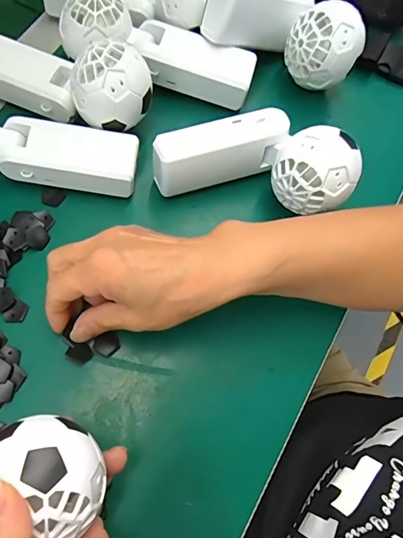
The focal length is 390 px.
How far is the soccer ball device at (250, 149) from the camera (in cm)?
30.9
